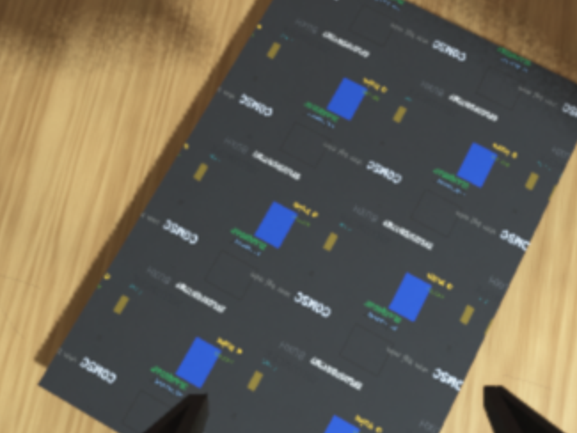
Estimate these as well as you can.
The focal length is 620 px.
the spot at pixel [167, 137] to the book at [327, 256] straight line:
9.8cm
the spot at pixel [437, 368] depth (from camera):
26.3cm
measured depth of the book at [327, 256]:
27.4cm
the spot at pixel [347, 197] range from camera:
27.8cm
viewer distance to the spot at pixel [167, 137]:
30.4cm
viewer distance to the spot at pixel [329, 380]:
26.6cm
